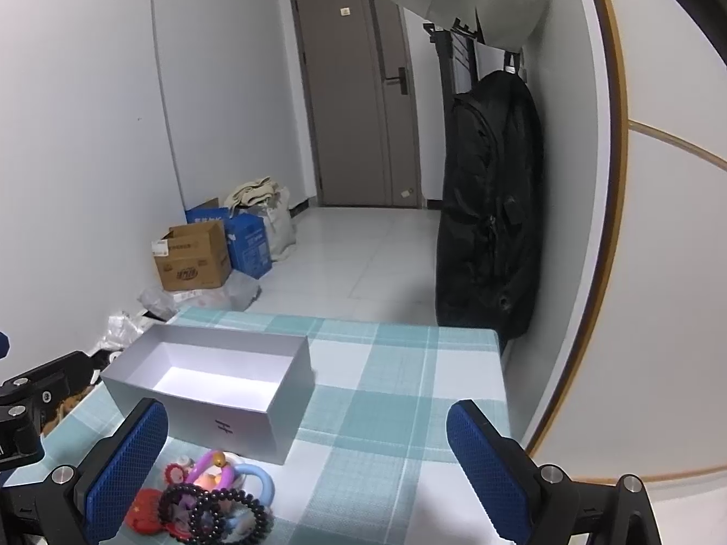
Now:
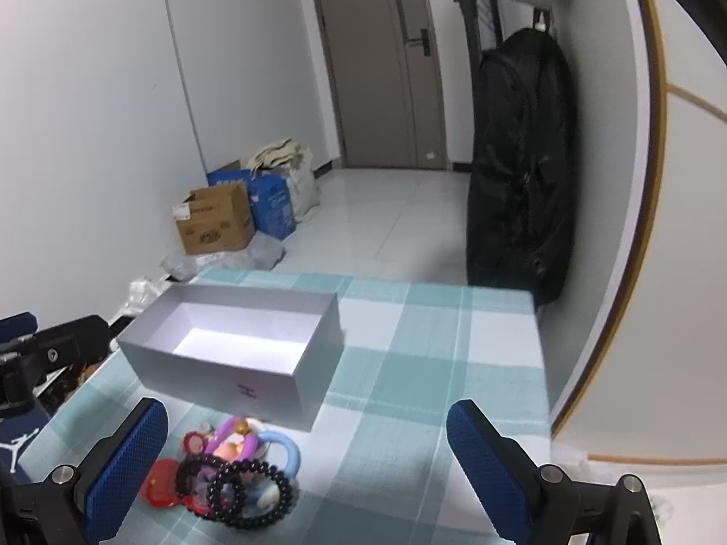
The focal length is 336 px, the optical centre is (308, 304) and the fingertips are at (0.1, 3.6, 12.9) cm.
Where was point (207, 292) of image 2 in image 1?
[185, 332]
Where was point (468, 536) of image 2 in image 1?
out of view
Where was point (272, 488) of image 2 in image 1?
[248, 515]
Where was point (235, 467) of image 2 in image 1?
[214, 496]
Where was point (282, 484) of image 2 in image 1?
[258, 511]
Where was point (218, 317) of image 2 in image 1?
[195, 356]
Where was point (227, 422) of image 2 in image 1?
[205, 455]
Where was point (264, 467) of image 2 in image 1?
[241, 496]
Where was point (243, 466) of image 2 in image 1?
[221, 494]
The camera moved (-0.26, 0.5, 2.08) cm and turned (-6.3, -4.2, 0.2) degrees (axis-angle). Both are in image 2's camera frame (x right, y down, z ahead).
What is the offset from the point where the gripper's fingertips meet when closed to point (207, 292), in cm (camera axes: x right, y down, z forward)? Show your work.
Same point in image 1: (185, 332)
Lens distortion: small
With the camera's turn undone = (185, 332) rotated by (6.3, 4.2, -0.2) degrees = (213, 295)
Disparity in x = 213 − 207 = 6 px, too small to triangulate
Depth ≈ 33.1 cm
Right of the camera ≈ -10.4 cm
Down from the camera ≈ -1.2 cm
From the fingertips = (right, down, depth) − fingertips = (-10.4, -1.2, 33.1) − (0.1, 3.6, 12.9) = (-10.5, -4.8, 20.2) cm
Between the fingers? no
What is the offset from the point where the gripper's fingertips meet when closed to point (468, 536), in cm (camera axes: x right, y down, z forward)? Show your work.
Same point in image 1: out of view, so can't triangulate
Depth ≈ 14.8 cm
Right of the camera ≈ 9.5 cm
Down from the camera ≈ 13.9 cm
From the fingertips = (right, down, depth) − fingertips = (9.5, 13.9, 14.8) − (0.1, 3.6, 12.9) = (9.4, 10.3, 1.9) cm
Between the fingers? no
